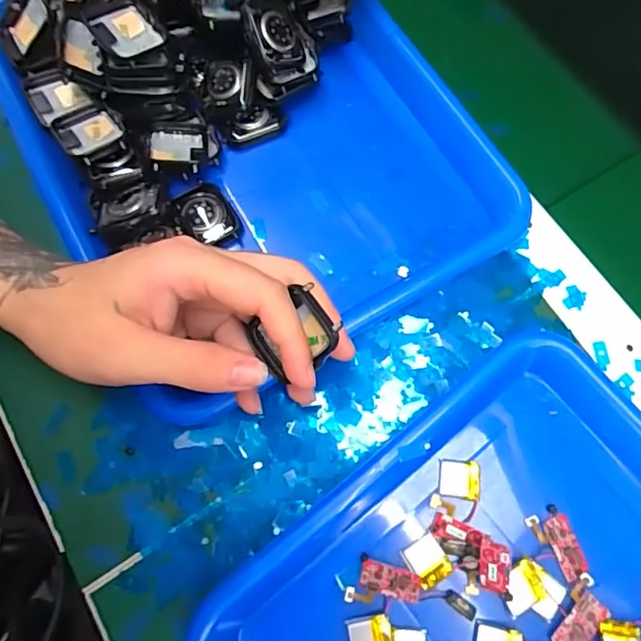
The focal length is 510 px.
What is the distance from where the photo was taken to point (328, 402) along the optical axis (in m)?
0.293

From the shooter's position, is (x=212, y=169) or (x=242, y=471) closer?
(x=242, y=471)

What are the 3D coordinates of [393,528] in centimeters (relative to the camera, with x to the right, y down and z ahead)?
(3.9, 10.8, 26.9)

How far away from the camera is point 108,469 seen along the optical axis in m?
0.295

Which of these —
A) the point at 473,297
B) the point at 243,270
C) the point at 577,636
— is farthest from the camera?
the point at 473,297

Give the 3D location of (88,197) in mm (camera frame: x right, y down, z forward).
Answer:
(-144, -78, 334)

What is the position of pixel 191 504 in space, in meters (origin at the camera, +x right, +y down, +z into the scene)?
(-0.068, 0.098, 0.288)

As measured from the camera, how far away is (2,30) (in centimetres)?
35.2

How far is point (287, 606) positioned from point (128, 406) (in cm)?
13.8

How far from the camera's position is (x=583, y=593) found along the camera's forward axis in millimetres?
251

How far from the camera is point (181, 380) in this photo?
0.729ft

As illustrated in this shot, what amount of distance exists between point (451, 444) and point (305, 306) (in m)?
0.114

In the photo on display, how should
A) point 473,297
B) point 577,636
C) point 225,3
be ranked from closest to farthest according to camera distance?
point 577,636 → point 473,297 → point 225,3

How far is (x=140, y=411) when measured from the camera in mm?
303

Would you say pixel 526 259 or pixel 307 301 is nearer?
pixel 307 301

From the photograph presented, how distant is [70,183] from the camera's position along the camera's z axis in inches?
13.35

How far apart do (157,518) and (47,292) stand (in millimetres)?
133

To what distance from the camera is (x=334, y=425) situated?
290mm

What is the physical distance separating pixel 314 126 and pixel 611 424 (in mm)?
270

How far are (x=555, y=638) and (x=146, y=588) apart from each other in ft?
0.675

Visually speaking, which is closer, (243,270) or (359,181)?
(243,270)

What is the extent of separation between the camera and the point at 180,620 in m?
0.272

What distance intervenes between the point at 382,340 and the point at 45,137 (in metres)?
0.250
